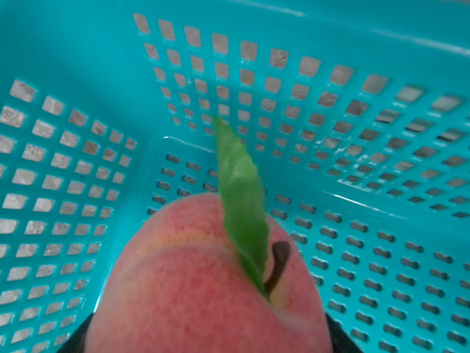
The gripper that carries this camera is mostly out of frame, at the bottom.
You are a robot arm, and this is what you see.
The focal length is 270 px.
the basket at pixel x=29, y=41 side relative to gripper (left/right): left
the basket at pixel x=29, y=41 approach-axis distance ahead of gripper (centimeters): 5
